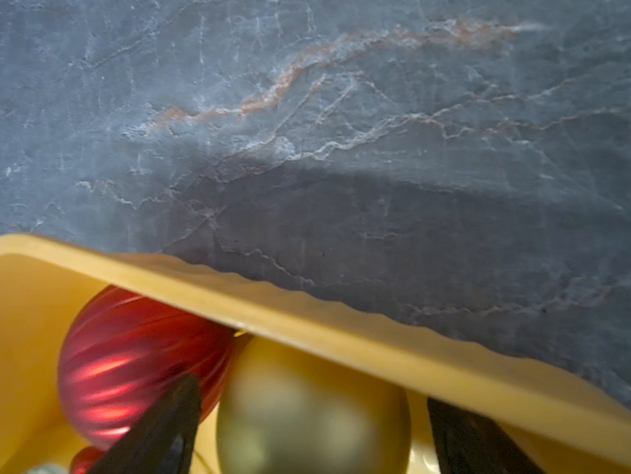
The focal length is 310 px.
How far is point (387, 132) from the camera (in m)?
0.125
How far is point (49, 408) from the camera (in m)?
0.138
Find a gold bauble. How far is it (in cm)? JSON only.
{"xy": [312, 430], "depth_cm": 8.1}
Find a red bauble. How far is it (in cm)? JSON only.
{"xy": [133, 361], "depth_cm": 9.2}
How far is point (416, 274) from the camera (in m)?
0.119
